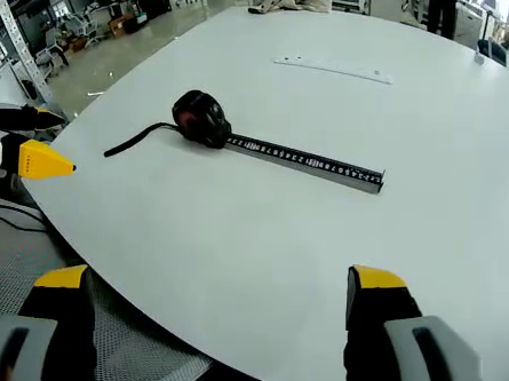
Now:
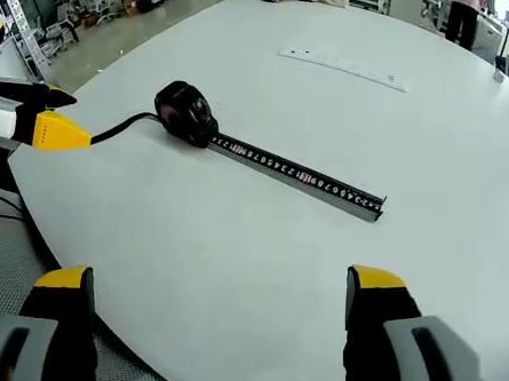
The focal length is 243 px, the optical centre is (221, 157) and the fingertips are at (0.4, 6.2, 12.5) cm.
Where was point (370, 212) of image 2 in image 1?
[372, 184]
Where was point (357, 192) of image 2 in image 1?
[359, 170]
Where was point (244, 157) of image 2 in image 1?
[258, 152]
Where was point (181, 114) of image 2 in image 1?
[199, 119]
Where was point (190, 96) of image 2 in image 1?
[206, 102]
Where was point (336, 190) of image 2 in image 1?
[341, 170]
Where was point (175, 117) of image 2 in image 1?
[194, 122]
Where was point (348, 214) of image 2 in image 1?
[351, 189]
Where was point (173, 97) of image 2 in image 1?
[190, 105]
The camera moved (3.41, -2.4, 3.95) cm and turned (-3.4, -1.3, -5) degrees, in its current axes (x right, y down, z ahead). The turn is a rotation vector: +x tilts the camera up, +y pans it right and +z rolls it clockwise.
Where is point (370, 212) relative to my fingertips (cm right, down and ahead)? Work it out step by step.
Match in image 1: (372, 184)
Lens distortion: significant, but it mostly cancels in the depth
With the camera's turn undone = (372, 184) rotated by (3.4, 1.3, 5) degrees = (376, 183)
Disparity in y = 183 - 212 = -29 px
Pixels from centre = 183 - 157 = 26 px
Depth = (focal length * move down - pixels from centre * move ahead) / disparity = (243 * (-2.4) - 26 * 3.95) / (-29) = (-583.2 - 102.7) / (-29) = -685.9 / (-29) = 23.7 cm
Right of the camera ~ 17.1 cm
Down from the camera ~ 6.4 cm
Offset = (right, down, depth) - fingertips = (17.1, 6.4, 23.7) - (0.4, 6.2, 12.5) = (16.7, 0.2, 11.2) cm
Between the fingers? no
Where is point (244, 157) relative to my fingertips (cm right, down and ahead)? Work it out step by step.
Match in image 1: (258, 152)
Lens distortion: small
With the camera's turn undone = (258, 152) rotated by (3.4, 1.3, 5) degrees = (265, 141)
Disparity in x = 265 - 244 = 21 px
Pixels from centre = 265 - 221 = 44 px
Depth = (focal length * move right - pixels from centre * move ahead) / disparity = (243 * 3.41 - 44 * 3.95) / 21 = (828.63 - 173.8) / 21 = 654.83 / 21 = 31.2 cm
Right of the camera = (x - centre x) * depth / focal length = (244 - 221) * 31.2 / 243 = 3.0 cm
Down from the camera = (y - centre y) * depth / focal length = (157 - 157) * 31.2 / 243 = 0.0 cm
Offset = (right, down, depth) - fingertips = (3.0, 0.0, 31.2) - (0.4, 6.2, 12.5) = (2.6, -6.2, 18.7) cm
Between the fingers? no
